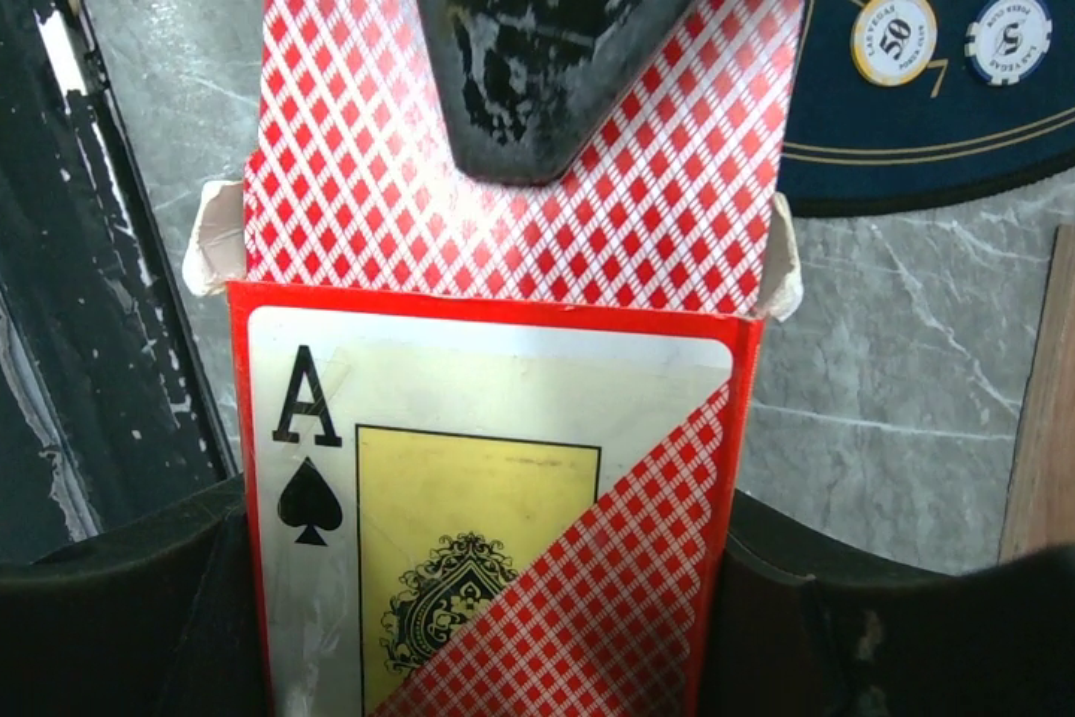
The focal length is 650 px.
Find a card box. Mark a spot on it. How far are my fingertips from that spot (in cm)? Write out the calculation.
Where the fingertips would meet: at (486, 437), depth ≈ 14.9 cm
Card box: at (494, 508), depth ≈ 8.2 cm
Ahead = object depth − fingertip depth = 8.2 − 14.9 = -6.7 cm
Right of the fingertips ≈ 0.4 cm
Down from the fingertips ≈ 0.1 cm
Straight-line distance = √(ahead² + right² + down²) = √((-6.7)² + 0.4² + 0.1²) = 6.7 cm
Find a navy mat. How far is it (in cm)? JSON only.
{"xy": [942, 135], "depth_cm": 30.3}
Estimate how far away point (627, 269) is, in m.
0.074
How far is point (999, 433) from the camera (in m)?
0.352
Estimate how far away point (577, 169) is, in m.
0.073
